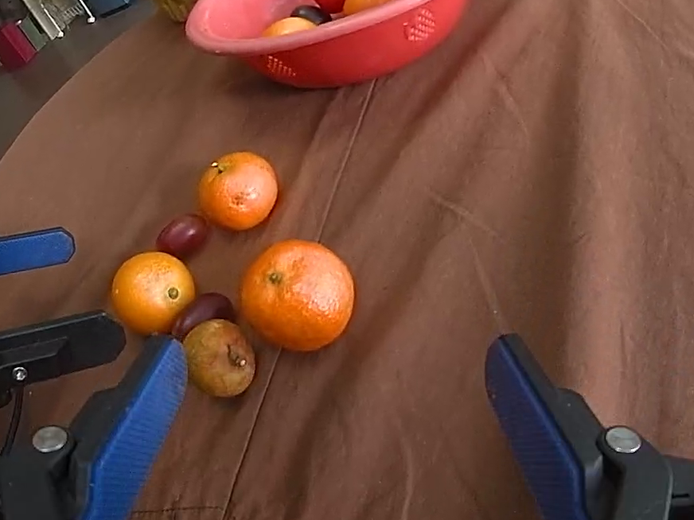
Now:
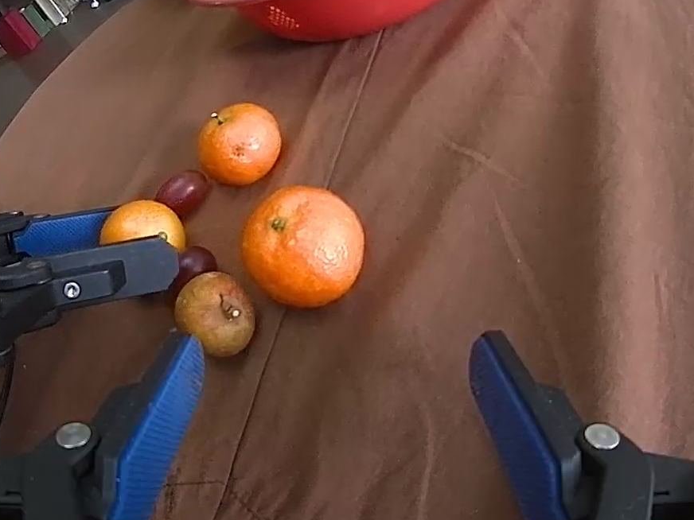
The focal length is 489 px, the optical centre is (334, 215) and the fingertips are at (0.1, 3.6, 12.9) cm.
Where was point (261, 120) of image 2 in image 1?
[259, 170]
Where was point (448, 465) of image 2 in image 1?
[426, 494]
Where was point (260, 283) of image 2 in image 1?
[257, 329]
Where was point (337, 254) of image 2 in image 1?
[329, 306]
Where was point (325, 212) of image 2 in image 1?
[318, 267]
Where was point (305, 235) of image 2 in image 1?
[300, 289]
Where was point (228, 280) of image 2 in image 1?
[233, 330]
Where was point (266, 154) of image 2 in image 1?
[263, 203]
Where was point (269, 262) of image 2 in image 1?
[266, 312]
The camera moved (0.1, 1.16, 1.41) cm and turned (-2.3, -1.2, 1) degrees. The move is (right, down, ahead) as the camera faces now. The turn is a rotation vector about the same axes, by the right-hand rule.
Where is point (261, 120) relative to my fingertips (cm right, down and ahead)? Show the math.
Match in image 1: (259, 170)
Lens distortion: small
Without the rotation = (259, 170) rotated by (2.3, 1.2, -1) degrees = (268, 152)
Disparity in y = 152 - 120 = 32 px
Pixels from centre = 152 - 215 = -63 px
Depth = (focal length * move down - pixels from centre * move ahead) / disparity = (489 * 1.16 - (-63) * 1.41) / 32 = (567.24 - (-88.83)) / 32 = 656.07 / 32 = 20.5 cm
Right of the camera = (x - centre x) * depth / focal length = (261 - 334) * 20.5 / 489 = -3.1 cm
Down from the camera = (y - centre y) * depth / focal length = (120 - 215) * 20.5 / 489 = -4.0 cm
Offset = (right, down, depth) - fingertips = (-3.1, -4.0, 20.5) - (0.1, 3.6, 12.9) = (-3.2, -7.6, 7.6) cm
Between the fingers? no
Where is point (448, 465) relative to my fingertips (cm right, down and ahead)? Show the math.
Match in image 1: (426, 494)
Lens distortion: too large to triangulate
Estimated depth: about 11.8 cm
Right of the camera: about 3.1 cm
Down from the camera: about 6.8 cm
Offset = (right, down, depth) - fingertips = (3.1, 6.8, 11.8) - (0.1, 3.6, 12.9) = (3.0, 3.2, -1.1) cm
Between the fingers? no
